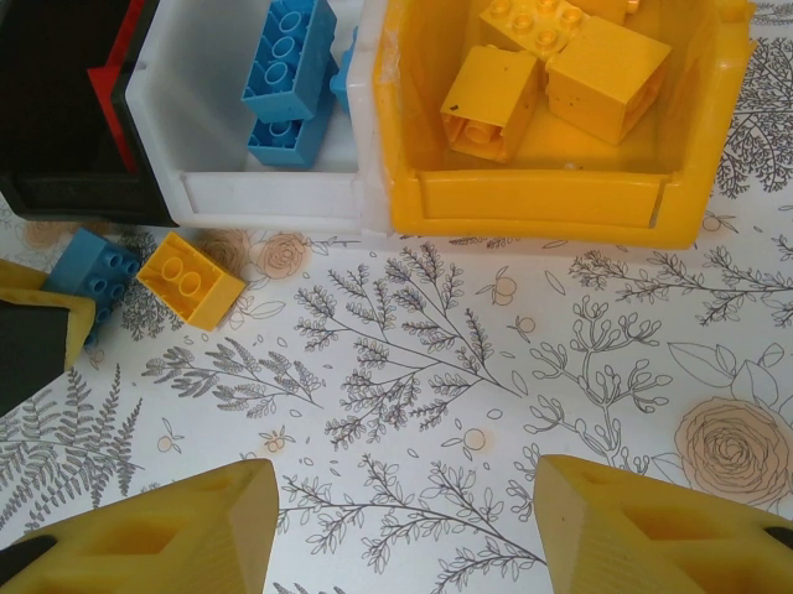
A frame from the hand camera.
aim check on the orange-yellow bin at x=545, y=198, tolerance 0.03 meters
No

TCP to the white bin at x=267, y=186, side/vertical/depth components? Use meters. Number only. Positive means right and up and forward.
(-0.062, +0.023, +0.156)

Given the gripper's current pointing direction, how far ahead of the fingertips is the orange-yellow bin at x=545, y=198? Use meters. Number only.
0.115

